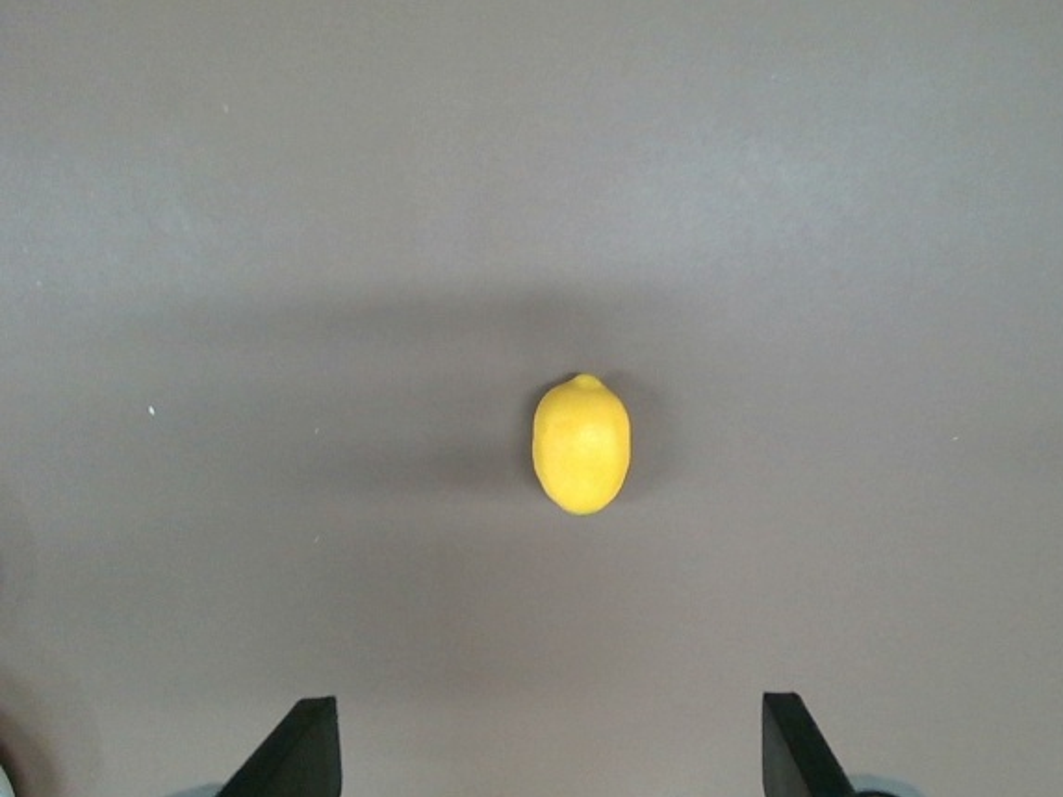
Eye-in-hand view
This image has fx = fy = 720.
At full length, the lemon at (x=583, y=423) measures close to 4 in.
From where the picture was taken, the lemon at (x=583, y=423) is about 17 in away.
